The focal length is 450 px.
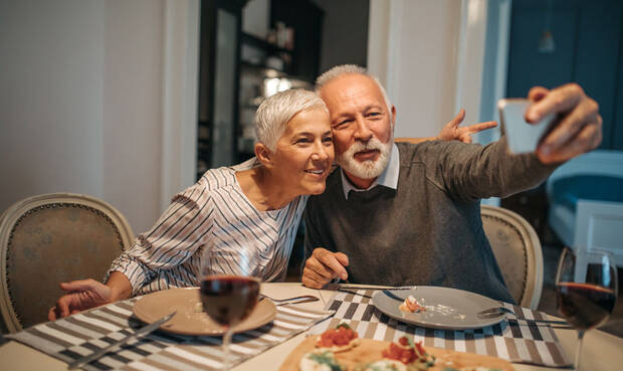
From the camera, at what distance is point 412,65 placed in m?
2.63

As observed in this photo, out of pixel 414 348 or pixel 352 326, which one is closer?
pixel 414 348

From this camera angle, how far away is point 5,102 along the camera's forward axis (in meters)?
2.50

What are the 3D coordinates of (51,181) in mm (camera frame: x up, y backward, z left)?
(25, -2844, 1639)

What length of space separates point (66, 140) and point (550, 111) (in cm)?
297

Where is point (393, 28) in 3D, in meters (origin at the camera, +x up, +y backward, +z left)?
(0.90, -2.60, -0.47)

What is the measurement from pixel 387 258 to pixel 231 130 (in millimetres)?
3380

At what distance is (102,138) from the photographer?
3326 mm

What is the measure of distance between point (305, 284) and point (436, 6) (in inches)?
78.1

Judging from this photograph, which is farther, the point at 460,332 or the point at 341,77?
the point at 341,77

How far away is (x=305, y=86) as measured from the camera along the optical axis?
6.66 metres

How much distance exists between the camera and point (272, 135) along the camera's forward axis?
1432mm

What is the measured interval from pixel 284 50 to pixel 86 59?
3.63 meters

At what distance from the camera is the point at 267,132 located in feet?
4.71

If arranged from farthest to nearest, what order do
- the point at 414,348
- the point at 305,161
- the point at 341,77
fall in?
the point at 341,77, the point at 305,161, the point at 414,348

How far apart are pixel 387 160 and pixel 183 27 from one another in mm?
2239

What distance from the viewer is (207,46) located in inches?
158

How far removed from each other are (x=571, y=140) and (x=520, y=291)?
98 cm

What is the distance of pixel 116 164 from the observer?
336 cm

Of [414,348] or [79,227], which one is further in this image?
[79,227]

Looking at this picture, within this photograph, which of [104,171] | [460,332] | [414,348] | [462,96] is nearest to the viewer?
[414,348]

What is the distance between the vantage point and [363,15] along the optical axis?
295 inches

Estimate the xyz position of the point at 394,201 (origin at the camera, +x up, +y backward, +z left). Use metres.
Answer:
(-0.06, -1.57, -0.29)
